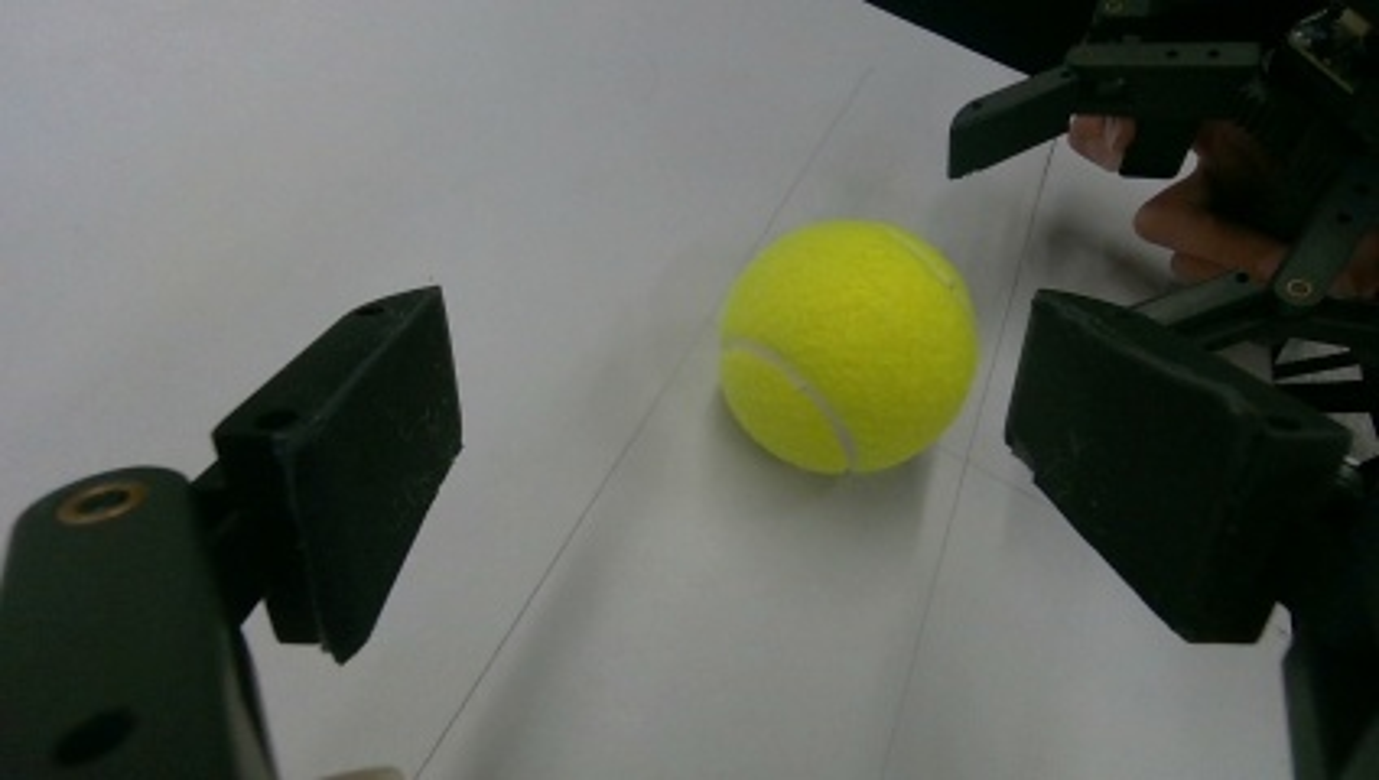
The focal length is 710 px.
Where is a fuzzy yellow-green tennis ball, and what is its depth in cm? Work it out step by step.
Position in the image: (843, 329)
Opposite edges: (723, 347), (977, 347)
Size in pixels = 977 − 723 = 254 px
Actual size ≈ 6.1 cm
Depth = focal length × actual size ÷ size in pixels = 710 × 6.1 ÷ 254 = 17.1 cm
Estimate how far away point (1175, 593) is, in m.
0.075
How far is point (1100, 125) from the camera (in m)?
0.233
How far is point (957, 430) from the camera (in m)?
0.225
